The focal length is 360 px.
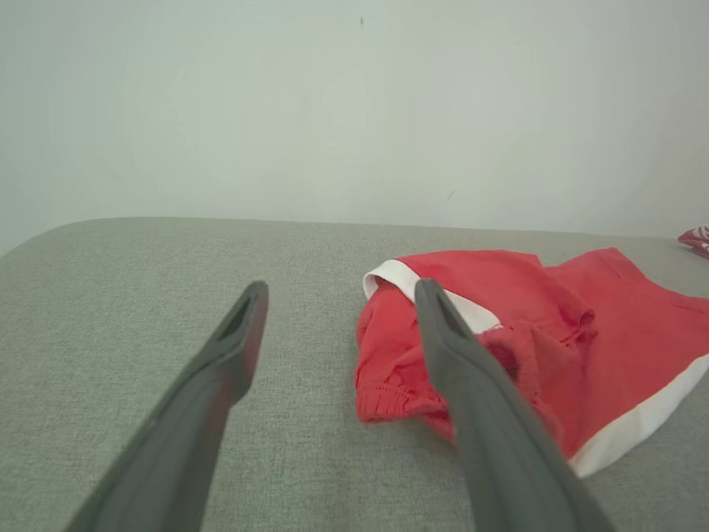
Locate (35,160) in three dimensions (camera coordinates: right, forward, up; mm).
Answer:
(-508, 531, 170)

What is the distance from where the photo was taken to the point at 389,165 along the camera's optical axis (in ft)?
1.985

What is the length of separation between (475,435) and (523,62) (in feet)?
2.125

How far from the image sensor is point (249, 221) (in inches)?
18.06

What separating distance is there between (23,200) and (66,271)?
15.27 inches

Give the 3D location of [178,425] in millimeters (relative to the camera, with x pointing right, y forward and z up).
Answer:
(-32, 61, -29)

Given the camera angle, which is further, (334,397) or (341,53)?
(341,53)

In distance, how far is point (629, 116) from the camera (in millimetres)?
615

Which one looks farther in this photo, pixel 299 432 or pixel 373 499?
pixel 299 432

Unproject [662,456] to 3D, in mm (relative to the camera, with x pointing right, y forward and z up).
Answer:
(185, 206, -114)

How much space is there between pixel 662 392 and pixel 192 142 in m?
0.625

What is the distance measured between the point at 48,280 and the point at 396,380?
0.329 m

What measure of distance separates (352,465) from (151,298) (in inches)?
8.23

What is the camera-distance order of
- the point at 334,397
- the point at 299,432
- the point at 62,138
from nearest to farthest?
1. the point at 299,432
2. the point at 334,397
3. the point at 62,138

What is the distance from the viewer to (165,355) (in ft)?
0.755

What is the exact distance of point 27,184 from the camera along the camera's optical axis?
1.790 ft

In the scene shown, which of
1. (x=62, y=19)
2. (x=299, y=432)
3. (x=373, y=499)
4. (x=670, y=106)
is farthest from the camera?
(x=670, y=106)

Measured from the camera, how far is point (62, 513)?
5.83 inches

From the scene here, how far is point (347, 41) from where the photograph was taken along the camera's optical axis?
0.520 meters

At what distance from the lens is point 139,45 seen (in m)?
0.488

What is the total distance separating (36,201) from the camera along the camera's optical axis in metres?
0.559

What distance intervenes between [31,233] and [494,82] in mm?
818

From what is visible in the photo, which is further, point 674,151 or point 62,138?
point 674,151
